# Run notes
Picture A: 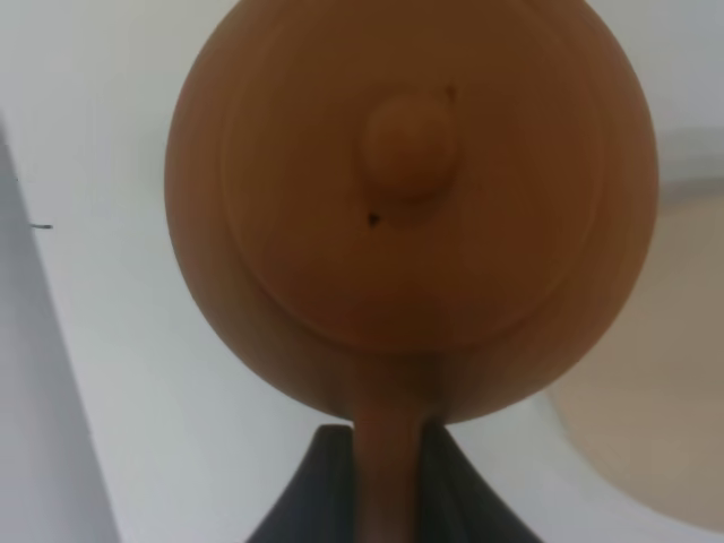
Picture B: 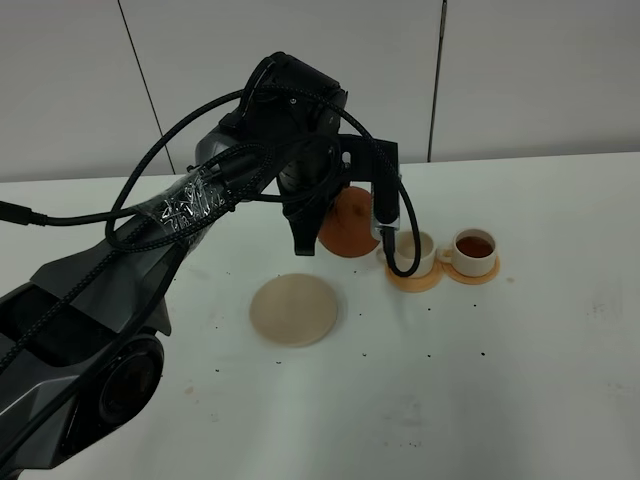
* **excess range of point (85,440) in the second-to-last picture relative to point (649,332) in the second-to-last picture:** 8.1 cm
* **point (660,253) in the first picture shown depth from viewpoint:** 19.1 cm
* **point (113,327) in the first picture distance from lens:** 25.2 cm
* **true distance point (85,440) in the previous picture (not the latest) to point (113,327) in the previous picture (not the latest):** 5.9 cm
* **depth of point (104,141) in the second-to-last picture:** 22.4 cm
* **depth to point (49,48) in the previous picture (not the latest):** 21.5 cm
